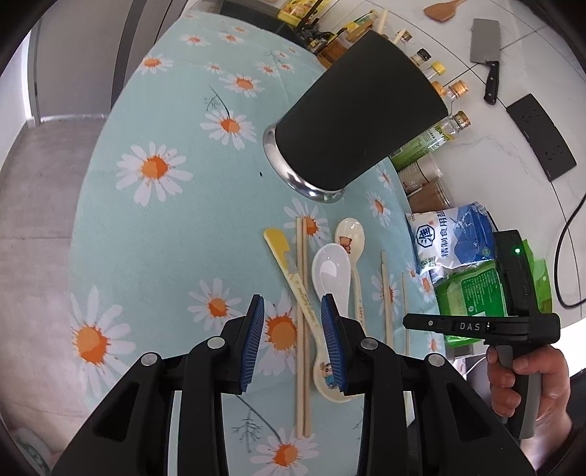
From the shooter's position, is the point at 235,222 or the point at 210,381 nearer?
the point at 210,381

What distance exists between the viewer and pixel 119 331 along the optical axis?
0.316 feet

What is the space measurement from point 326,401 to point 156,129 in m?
0.278

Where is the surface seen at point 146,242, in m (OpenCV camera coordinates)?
(-0.097, -0.002, 0.126)

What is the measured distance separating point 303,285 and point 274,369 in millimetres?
72

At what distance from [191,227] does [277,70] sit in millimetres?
356

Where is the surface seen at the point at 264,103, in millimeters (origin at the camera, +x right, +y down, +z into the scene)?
(-39, -185, 254)

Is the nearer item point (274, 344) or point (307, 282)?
point (274, 344)

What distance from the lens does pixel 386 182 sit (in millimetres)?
370

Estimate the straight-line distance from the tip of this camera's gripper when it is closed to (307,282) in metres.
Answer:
0.059

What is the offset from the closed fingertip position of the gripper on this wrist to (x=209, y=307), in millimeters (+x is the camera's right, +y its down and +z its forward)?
(-55, 6, 7)

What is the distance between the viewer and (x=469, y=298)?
0.300m

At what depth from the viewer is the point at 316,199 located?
235 millimetres

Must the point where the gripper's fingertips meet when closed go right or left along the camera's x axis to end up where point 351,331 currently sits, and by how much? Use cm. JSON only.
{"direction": "right", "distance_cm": 2.4}

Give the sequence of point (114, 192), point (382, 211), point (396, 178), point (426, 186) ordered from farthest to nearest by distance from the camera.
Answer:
point (396, 178) > point (426, 186) > point (382, 211) > point (114, 192)

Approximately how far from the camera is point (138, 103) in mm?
148

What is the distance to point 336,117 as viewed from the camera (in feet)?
0.540

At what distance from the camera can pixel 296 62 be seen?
15.65 inches

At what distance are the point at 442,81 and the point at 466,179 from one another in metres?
0.251

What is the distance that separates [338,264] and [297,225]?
0.053 m

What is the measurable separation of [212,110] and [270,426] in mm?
293

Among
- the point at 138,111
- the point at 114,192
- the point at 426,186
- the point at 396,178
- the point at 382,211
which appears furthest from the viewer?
the point at 396,178

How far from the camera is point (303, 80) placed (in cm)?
36.1

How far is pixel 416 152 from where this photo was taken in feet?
1.249

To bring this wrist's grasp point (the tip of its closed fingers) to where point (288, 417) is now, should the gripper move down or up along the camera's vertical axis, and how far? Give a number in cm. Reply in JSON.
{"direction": "down", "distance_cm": 9.5}

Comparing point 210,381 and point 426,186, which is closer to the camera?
point 210,381

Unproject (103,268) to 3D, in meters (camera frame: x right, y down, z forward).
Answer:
(-0.118, 0.015, 0.102)
